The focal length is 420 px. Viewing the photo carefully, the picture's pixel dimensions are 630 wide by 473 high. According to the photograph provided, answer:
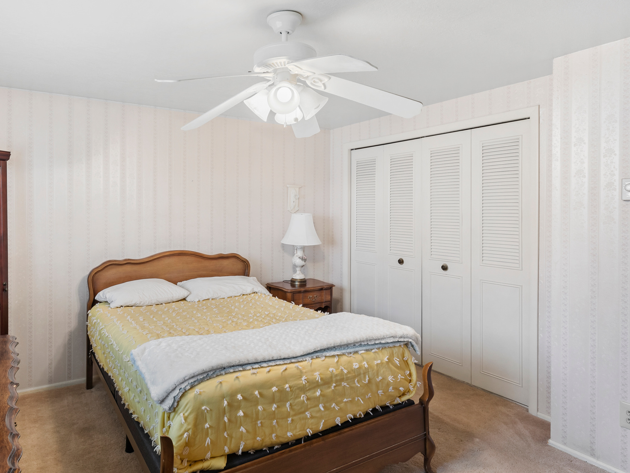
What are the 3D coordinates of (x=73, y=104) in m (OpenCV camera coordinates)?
(-1.90, -1.04, 3.15)

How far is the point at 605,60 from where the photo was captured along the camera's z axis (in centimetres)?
247

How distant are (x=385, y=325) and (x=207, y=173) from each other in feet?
7.61

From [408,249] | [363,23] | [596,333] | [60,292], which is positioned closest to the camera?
[363,23]

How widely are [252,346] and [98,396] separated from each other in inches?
74.4

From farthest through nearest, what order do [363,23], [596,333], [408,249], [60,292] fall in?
[408,249], [60,292], [596,333], [363,23]

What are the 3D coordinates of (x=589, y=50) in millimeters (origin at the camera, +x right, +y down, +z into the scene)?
(1492, -1019, 2524)

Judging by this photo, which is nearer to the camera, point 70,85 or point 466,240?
point 70,85

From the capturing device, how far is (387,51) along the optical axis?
2.49m

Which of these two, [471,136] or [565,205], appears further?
[471,136]

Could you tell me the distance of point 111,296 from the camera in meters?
2.92

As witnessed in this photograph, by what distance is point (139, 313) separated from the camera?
8.99 ft

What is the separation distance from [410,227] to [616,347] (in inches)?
71.1

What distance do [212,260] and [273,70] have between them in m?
2.30

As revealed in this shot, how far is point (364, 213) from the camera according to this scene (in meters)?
4.38

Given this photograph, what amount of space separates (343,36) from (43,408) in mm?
3083

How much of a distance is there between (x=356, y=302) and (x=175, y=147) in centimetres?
239

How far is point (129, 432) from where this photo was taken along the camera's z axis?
1.99 meters

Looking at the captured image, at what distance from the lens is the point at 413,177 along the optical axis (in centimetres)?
390

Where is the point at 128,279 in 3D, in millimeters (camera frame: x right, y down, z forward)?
(-1548, 355, 3323)

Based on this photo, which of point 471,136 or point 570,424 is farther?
point 471,136

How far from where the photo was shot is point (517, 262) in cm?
325

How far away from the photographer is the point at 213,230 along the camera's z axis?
3.89 metres
